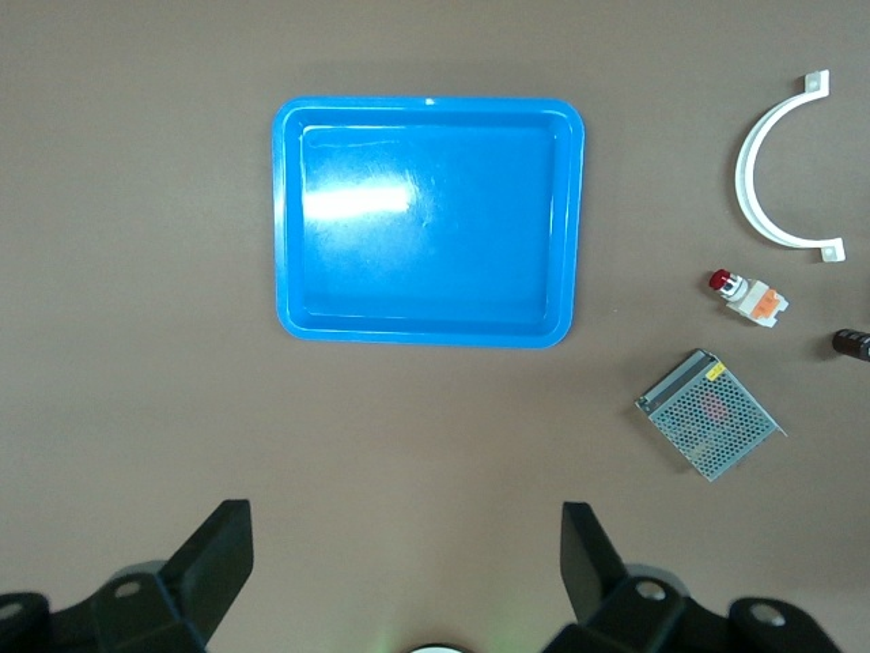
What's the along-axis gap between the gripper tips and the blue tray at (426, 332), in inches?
17.5 inches
